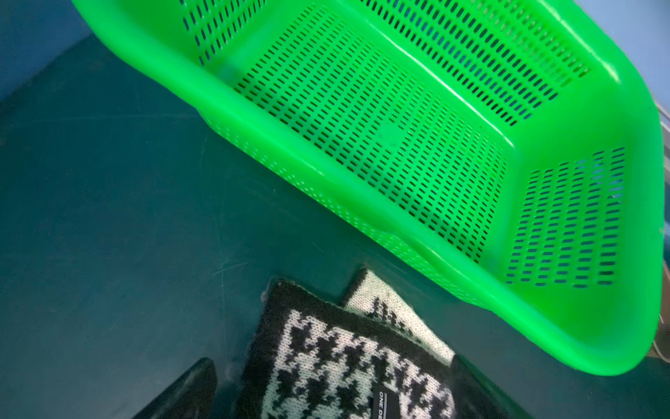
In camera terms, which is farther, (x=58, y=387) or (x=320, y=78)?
(x=320, y=78)

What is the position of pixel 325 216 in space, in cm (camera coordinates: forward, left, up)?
(20.1, 0.5, 0.2)

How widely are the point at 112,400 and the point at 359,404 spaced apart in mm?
168

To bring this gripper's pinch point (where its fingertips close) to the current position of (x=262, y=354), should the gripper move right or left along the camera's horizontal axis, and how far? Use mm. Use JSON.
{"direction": "left", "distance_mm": 48}

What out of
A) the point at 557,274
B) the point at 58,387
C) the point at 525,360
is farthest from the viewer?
the point at 525,360

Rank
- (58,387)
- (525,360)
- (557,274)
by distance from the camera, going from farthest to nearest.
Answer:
(525,360) → (557,274) → (58,387)

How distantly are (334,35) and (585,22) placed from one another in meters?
0.215

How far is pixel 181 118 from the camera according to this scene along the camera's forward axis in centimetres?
18.6

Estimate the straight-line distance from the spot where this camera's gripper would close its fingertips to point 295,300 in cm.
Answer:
8.6

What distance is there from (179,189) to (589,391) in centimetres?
41.6

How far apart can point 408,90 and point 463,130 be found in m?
0.075

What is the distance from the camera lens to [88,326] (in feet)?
0.470

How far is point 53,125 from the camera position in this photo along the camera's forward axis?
162 millimetres

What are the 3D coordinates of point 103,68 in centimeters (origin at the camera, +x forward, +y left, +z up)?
(17.9, 17.5, 10.9)

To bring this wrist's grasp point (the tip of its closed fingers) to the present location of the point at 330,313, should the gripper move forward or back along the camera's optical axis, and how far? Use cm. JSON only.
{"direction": "forward", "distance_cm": 8.6}

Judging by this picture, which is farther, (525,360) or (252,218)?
(525,360)

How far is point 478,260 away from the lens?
0.222 meters

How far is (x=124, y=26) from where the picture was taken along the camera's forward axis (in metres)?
0.100

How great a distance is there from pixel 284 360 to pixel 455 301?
0.517 feet

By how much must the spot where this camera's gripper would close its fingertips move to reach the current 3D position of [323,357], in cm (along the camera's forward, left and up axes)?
(7.7, 0.6, -4.5)

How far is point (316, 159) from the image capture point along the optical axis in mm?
107

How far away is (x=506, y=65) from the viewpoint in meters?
0.237

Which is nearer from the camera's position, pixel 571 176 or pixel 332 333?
pixel 332 333

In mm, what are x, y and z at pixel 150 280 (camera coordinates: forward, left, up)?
(157, 122, -39)

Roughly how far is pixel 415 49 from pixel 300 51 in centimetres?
13.1

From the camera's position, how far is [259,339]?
0.165 m

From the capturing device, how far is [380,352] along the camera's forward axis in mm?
184
